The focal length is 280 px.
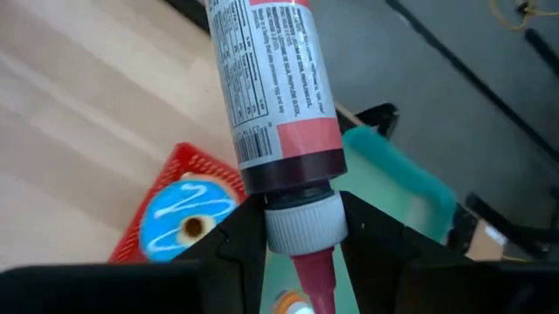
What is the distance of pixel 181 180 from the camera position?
23.9cm

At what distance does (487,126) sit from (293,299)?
2.062 metres

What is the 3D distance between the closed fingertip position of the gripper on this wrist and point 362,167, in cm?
30.6

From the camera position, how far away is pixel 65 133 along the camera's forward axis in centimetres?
28.5

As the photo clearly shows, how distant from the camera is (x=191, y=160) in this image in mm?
277

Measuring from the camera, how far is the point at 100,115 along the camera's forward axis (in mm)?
298

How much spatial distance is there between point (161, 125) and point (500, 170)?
7.130 feet

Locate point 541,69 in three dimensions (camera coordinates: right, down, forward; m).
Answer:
(1.929, -0.627, 2.071)

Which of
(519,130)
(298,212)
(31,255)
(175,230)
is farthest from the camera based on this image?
(519,130)

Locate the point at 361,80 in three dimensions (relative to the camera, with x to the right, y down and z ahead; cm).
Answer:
(43.0, -38.4, 146.8)

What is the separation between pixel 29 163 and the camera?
0.272 meters

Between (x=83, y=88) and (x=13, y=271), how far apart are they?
32.1cm

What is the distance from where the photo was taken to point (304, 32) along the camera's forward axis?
0.296ft

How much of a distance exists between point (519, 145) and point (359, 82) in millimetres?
1330

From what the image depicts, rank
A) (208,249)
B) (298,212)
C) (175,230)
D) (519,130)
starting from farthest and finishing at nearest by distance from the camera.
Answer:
(519,130) > (175,230) > (298,212) > (208,249)

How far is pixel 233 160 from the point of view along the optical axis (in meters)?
0.346

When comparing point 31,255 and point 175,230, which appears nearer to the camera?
point 175,230

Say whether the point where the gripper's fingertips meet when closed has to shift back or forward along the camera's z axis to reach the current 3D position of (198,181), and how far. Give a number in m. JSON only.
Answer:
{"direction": "forward", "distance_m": 0.132}

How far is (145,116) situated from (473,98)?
2048 millimetres

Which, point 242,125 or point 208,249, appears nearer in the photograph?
point 208,249

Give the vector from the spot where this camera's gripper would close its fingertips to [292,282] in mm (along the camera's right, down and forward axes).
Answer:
(4, 112, 181)

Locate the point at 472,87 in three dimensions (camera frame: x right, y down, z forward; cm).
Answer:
(123.1, -42.7, 178.8)

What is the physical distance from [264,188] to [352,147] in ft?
1.016

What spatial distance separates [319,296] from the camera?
0.088 m

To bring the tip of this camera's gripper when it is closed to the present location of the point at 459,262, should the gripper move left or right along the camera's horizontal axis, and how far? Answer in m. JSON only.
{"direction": "right", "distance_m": 0.025}

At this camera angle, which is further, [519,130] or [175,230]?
[519,130]

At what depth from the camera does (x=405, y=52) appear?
160.5cm
